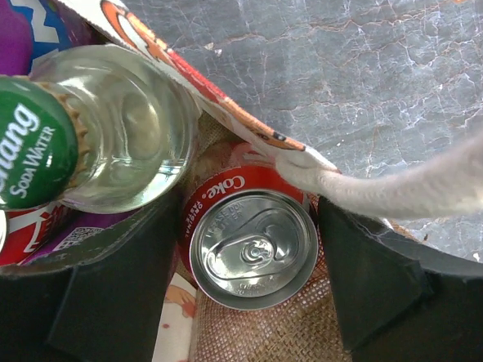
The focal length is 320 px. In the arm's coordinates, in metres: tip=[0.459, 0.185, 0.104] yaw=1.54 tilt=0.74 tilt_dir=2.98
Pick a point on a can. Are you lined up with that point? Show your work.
Can: pixel (20, 231)
Going straight down, the gripper lands at: (247, 202)
Offset right in the picture ≈ -0.089 m
Offset up in the picture ≈ -0.003 m
Picture right, in the arm's axes = (cos(yaw), sin(yaw)) = (cos(1.54), sin(1.54)) = (0.031, 1.000)
Picture up, in the arm's axes = (-sin(yaw), cos(yaw)) = (-1.000, 0.031)
Move = offset right · picture right + offset up · picture up = -0.089 · (0.031, 1.000) + (-0.003) · (-1.000, 0.031) = (0.000, -0.089) m
Goal = tip + move = (0.459, 0.185) + (0.000, -0.089) = (0.459, 0.096) m
Length of the move = √(0.000² + (-0.089)²) = 0.089 m
Lined up (within 0.02 m)? 0.089 ≥ 0.02, so no
